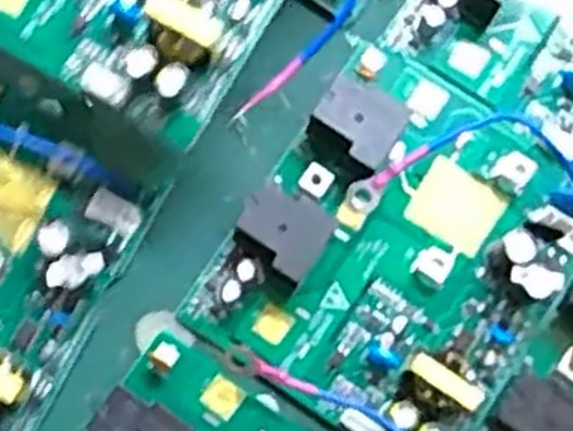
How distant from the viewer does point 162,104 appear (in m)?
0.321

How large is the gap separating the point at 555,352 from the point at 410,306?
0.055 meters

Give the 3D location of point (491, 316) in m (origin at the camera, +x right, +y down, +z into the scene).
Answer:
(0.076, 0.038, 0.357)

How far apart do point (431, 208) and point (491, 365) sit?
2.47 inches

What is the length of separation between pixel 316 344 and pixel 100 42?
13.5cm

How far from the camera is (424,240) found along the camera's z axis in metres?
0.362

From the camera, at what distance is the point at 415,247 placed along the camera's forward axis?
36.1 centimetres

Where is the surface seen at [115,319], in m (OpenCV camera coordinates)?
(-0.064, 0.039, 0.350)

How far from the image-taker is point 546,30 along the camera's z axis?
38.2 cm

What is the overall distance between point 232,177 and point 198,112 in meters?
0.050

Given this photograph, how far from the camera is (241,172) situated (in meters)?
0.367

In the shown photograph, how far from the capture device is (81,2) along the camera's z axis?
0.325m

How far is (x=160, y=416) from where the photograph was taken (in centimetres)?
32.2

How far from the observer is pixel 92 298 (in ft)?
1.148

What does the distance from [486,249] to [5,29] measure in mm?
195

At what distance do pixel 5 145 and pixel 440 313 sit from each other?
0.582 ft

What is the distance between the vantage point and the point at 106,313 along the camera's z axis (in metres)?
0.350

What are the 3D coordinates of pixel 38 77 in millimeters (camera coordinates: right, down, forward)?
(-98, -54, 365)
